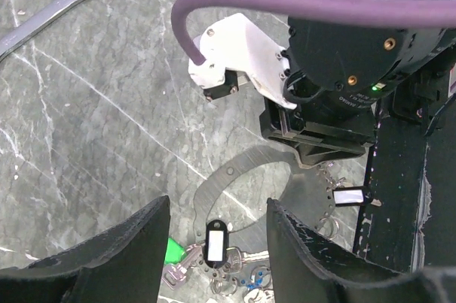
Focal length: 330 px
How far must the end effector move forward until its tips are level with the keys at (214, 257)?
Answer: Roughly 0.054 m.
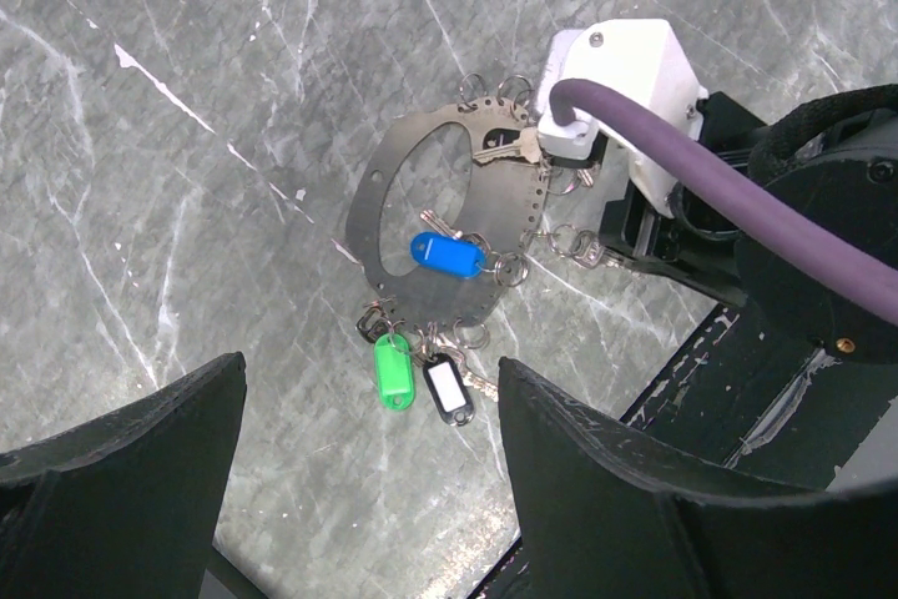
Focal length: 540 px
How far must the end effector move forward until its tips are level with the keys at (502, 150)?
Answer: Roughly 0.230 m.
